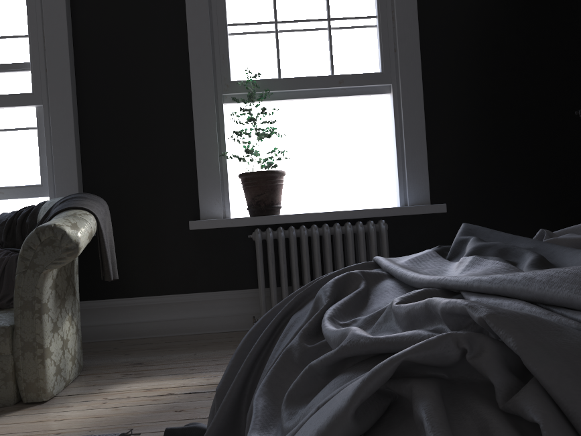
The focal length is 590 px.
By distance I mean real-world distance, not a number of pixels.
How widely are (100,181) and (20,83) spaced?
0.98m

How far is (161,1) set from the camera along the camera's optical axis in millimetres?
4787

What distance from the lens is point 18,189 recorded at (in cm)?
464

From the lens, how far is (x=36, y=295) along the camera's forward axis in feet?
10.1

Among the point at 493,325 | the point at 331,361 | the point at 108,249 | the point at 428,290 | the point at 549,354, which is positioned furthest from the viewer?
the point at 108,249

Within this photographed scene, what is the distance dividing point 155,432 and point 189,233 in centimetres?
240

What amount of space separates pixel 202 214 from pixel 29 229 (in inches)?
51.3

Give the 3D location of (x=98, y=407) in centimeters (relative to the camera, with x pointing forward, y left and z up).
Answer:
(295, 96, -95)

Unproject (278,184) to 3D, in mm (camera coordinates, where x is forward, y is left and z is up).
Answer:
(4570, 93, 260)

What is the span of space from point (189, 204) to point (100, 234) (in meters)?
1.40

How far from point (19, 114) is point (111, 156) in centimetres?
80

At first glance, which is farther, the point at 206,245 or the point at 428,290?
the point at 206,245

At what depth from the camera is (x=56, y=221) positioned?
10.4 ft

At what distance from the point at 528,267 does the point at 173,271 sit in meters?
3.62

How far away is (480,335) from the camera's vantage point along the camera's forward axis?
2.90ft

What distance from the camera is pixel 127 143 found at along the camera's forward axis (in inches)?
187

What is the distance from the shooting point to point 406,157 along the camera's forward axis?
4783 mm

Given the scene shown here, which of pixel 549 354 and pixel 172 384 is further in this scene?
pixel 172 384

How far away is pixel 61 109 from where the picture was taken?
4.59 m

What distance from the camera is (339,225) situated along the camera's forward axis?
451cm

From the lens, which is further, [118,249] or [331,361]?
[118,249]

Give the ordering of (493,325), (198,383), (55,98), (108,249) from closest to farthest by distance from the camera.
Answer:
(493,325) → (198,383) → (108,249) → (55,98)

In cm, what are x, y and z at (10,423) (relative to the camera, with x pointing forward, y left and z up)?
(278, 133, -98)
